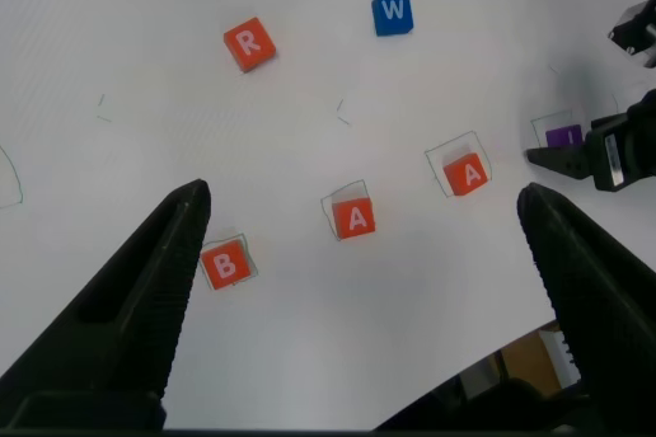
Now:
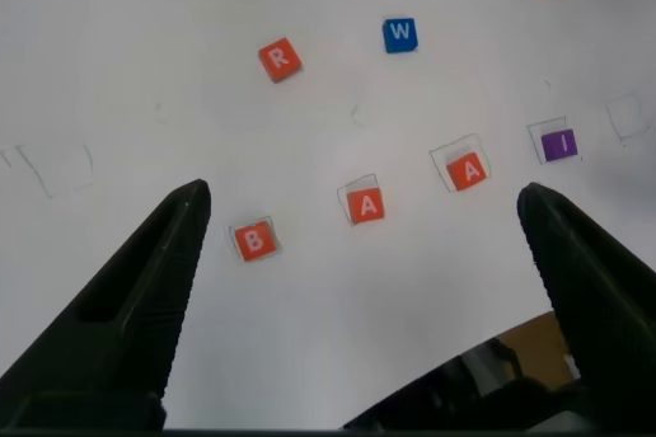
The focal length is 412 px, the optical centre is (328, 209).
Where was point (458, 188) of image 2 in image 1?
[456, 193]
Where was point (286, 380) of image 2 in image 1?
[267, 418]
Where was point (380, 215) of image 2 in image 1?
[371, 228]
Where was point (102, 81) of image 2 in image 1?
[26, 74]
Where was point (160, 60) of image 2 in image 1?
[101, 46]
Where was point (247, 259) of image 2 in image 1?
[217, 287]
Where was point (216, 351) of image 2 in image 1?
[185, 392]
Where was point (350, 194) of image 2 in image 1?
[336, 206]
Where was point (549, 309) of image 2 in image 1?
[550, 320]
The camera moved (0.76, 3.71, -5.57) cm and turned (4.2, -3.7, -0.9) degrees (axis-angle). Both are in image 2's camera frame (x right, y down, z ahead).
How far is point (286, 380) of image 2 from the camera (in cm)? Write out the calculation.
In image 1: (267, 418)
Lens distortion: small
Without the rotation = (267, 418) rotated by (-4.2, 3.7, 0.9) degrees = (288, 455)
Shift in y = 455 - 380 = 75 px
Pixels from centre = 455 - 209 = 246 px
Depth = (focal length · move down - pixels from centre · move ahead) / shift = (412 · 3.71 - 246 · (-5.57)) / 75 = (1528.52 - (-1370.22)) / 75 = 2898.74 / 75 = 38.6 cm
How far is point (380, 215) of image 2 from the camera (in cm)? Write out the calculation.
In image 1: (371, 228)
Lens distortion: small
Without the rotation = (371, 228) rotated by (-4.2, 3.7, 0.9) degrees = (398, 260)
Shift in y = 260 - 215 = 45 px
Pixels from centre = 260 - 209 = 51 px
Depth = (focal length · move down - pixels from centre · move ahead) / shift = (412 · 3.71 - 51 · (-5.57)) / 45 = (1528.52 - (-284.07)) / 45 = 1812.59 / 45 = 40.3 cm
